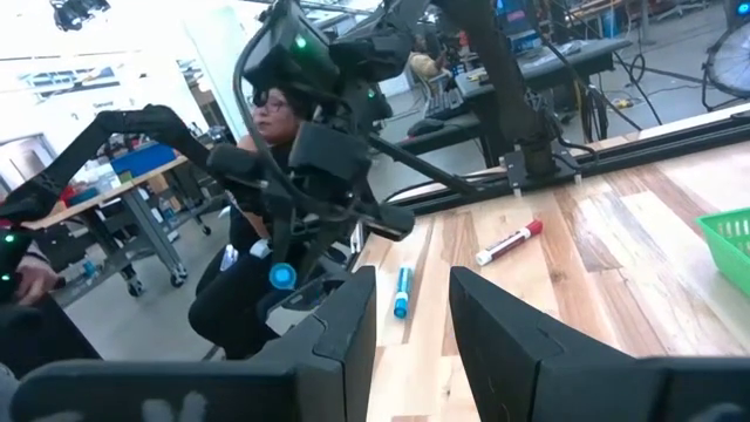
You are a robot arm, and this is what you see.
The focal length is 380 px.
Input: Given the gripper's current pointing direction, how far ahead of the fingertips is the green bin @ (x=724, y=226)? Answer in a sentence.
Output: Moving straight along its axis, the tool tip reaches the level of the green bin after 26.4 centimetres.
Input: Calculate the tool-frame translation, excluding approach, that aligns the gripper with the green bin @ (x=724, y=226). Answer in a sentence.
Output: Aligning the claw with the green bin @ (x=724, y=226) in the tool frame takes 34.9 centimetres right and 9.4 centimetres down.
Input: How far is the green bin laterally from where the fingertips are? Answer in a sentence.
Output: Centering the tool tip on the green bin calls for a sideways translation of 34.9 centimetres right.
